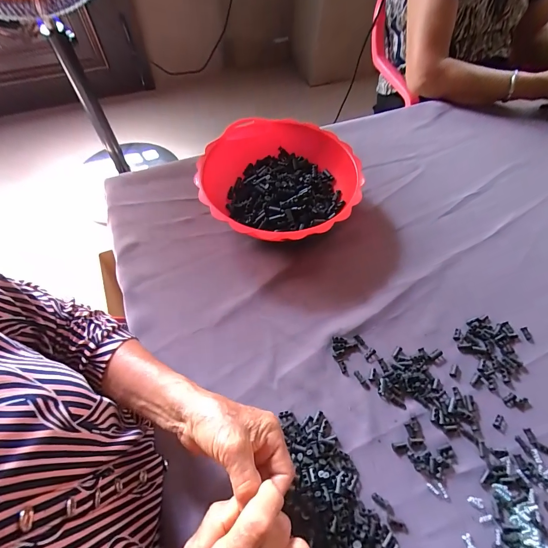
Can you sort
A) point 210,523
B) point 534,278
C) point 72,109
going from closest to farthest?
point 210,523 < point 534,278 < point 72,109

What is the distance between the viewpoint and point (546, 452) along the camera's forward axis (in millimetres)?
360

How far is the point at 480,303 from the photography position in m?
0.45

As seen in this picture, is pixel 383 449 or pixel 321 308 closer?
pixel 383 449

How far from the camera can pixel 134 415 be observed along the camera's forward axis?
37.2cm

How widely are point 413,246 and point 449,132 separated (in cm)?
29.9

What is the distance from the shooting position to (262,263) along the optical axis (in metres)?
0.48

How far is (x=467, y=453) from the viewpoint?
14.09 inches

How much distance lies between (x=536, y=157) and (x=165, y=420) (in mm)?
760

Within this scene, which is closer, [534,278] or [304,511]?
[304,511]

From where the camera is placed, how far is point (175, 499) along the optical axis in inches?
13.18

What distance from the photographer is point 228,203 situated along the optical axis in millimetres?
513

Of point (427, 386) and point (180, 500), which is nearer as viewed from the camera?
point (180, 500)

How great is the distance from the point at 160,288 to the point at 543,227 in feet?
2.02

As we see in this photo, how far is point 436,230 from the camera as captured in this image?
0.52 m

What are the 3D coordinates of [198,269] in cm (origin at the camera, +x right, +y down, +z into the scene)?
(-11.3, -0.7, 48.6)

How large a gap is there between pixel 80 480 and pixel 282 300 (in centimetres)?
28.7

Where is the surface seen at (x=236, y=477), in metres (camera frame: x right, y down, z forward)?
(-0.028, 0.153, 0.242)

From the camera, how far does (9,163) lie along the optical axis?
146.1cm

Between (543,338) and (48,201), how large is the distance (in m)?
1.88

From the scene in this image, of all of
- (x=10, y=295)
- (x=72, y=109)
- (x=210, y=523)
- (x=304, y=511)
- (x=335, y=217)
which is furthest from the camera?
(x=72, y=109)

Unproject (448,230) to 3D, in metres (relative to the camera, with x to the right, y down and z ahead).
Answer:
(0.282, -0.070, 0.519)

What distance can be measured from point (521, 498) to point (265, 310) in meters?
0.34
